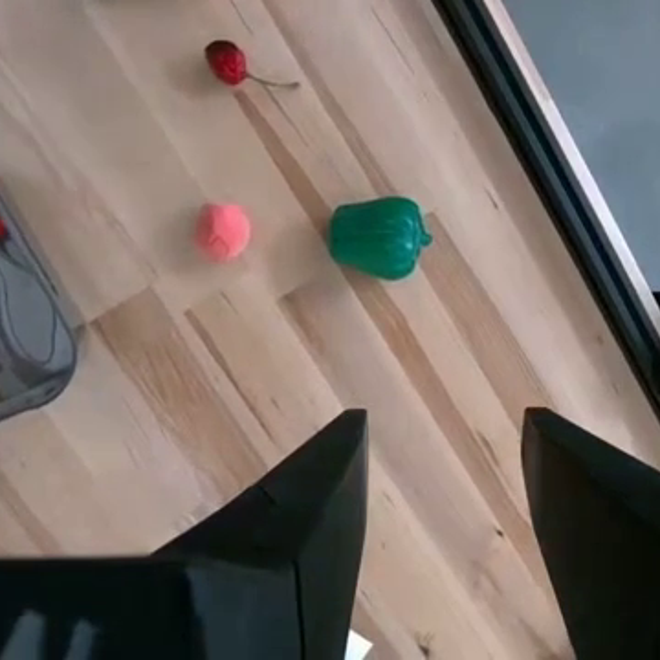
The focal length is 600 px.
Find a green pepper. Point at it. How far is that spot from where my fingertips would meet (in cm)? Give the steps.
Where the fingertips would meet: pixel (454, 433), depth: about 10.9 cm
Green pepper: pixel (380, 237), depth: about 32.9 cm
Forward = object depth - fingertip depth = 32.9 - 10.9 = 22.0 cm
Right of the fingertips: about -2.0 cm
Down from the fingertips: about -7.1 cm
Total distance = sqrt(forward^2 + right^2 + down^2) = sqrt(22.0^2 + (-2.0)^2 + (-7.1)^2) = 23.2 cm
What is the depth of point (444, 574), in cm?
38.8
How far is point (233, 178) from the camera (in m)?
0.341
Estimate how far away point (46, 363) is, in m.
0.314
